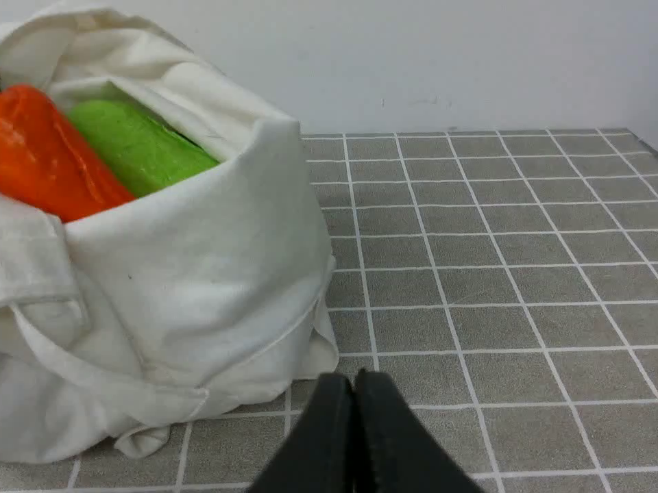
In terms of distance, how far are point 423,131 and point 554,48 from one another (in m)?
0.132

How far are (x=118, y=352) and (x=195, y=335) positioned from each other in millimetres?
28

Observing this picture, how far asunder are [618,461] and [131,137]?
0.223 m

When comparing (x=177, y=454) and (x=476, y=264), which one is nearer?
(x=177, y=454)

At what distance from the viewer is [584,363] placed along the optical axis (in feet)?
1.135

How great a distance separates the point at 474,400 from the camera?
0.321 m

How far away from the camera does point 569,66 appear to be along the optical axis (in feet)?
1.848

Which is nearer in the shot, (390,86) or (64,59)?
(64,59)

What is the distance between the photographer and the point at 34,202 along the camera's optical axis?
0.220m

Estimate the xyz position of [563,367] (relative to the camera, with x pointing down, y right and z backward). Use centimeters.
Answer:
(6.6, 12.9, -34.3)

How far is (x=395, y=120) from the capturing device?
23.15 inches

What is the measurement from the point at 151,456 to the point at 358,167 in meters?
0.304

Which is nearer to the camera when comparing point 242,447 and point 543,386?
point 543,386

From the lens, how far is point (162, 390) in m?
0.219

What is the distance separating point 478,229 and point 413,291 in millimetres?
90

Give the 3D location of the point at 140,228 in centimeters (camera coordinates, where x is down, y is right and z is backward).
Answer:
(-0.6, -6.1, -20.1)

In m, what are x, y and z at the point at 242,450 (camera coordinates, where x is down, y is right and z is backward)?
(0.096, -0.040, -0.291)

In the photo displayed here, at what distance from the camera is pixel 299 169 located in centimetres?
23.4

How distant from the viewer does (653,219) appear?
47.4cm

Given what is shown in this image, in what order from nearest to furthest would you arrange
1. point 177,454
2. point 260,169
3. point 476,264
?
1. point 260,169
2. point 177,454
3. point 476,264

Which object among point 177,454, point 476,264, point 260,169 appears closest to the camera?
point 260,169

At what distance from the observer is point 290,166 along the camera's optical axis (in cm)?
22.6
